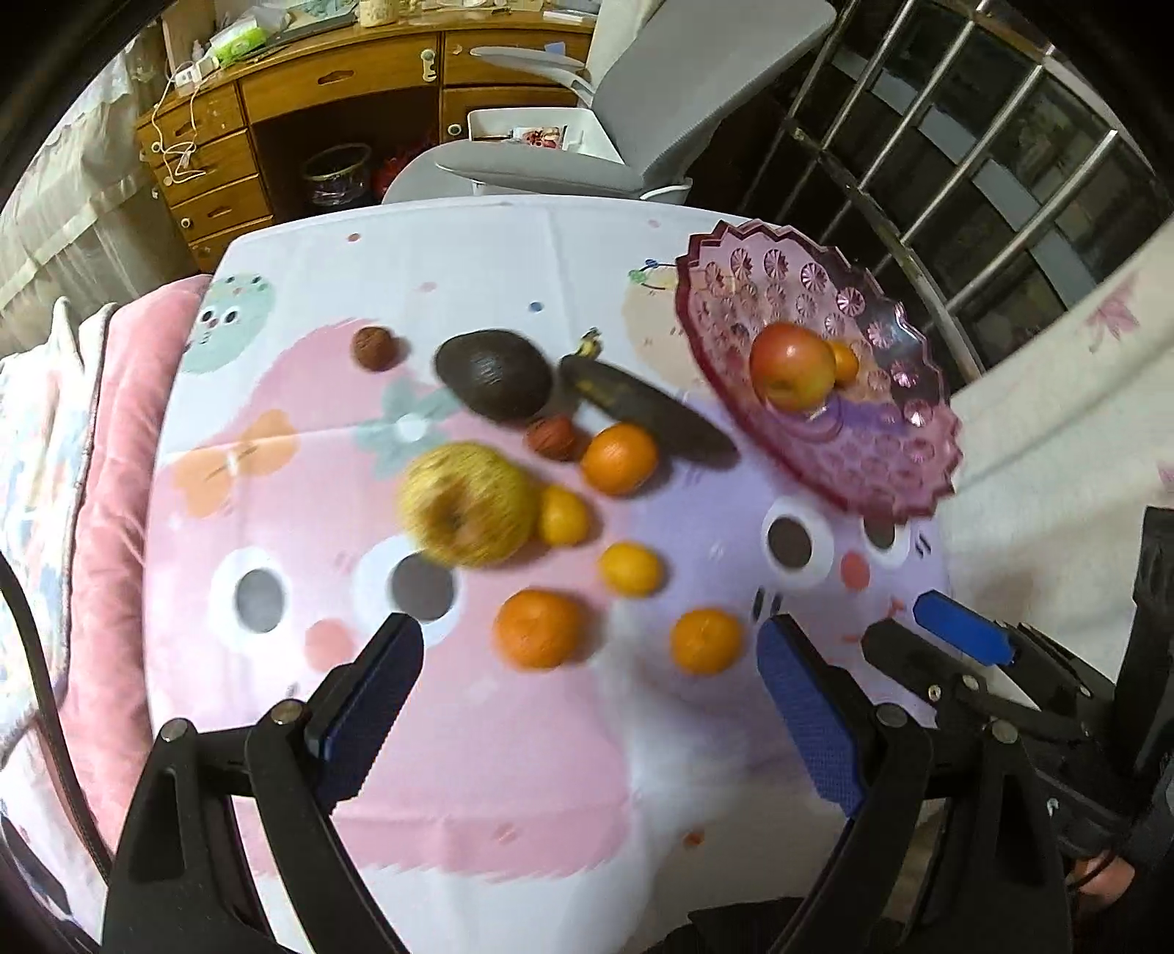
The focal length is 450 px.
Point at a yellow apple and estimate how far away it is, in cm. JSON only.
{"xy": [470, 505], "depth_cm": 21.5}
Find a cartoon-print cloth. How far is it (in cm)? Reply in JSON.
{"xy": [470, 734], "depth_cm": 22.5}
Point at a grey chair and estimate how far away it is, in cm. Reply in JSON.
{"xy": [624, 125], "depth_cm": 56.1}
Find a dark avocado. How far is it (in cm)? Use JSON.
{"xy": [494, 376], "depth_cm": 25.1}
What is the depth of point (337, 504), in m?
0.25
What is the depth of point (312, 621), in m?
0.23
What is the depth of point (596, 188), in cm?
40.0
